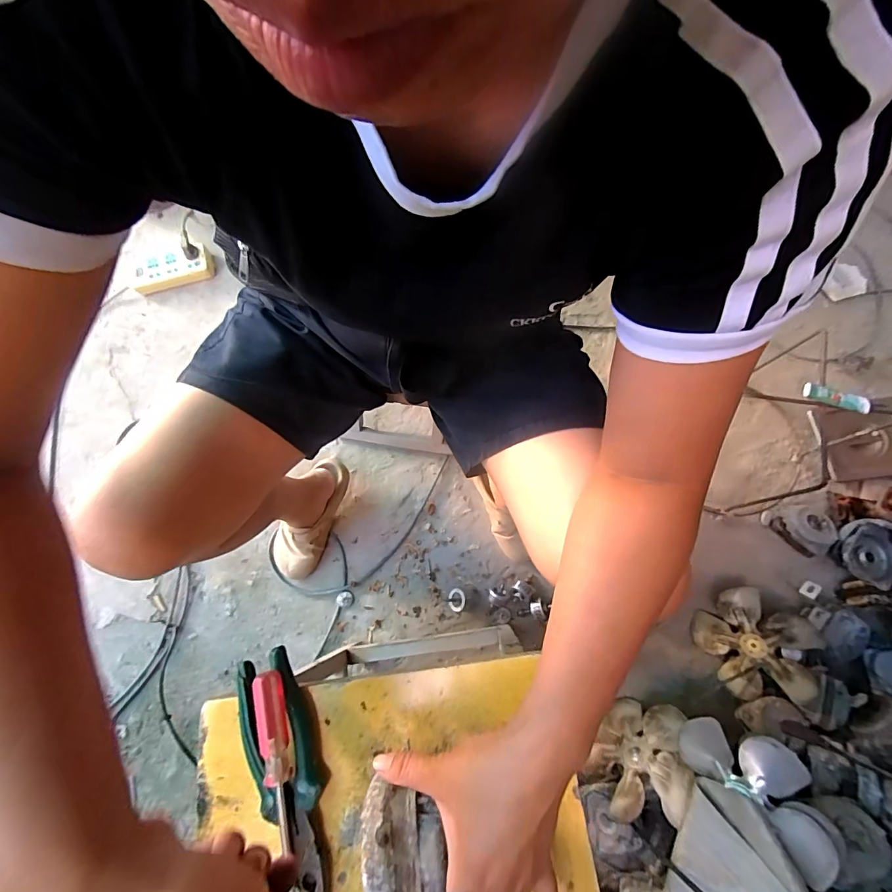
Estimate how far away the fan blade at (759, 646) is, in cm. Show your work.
Opposite edges: (724, 590), (801, 706)
True size ≈ 24.3 cm
Size in the image = sqrt((801 - 724)^2 + (706 - 590)^2) = 139 px
Focal length ≈ 420 px
Depth = focal length * true size / size in the image = 420 * 24.3 / 139 = 73.4 cm
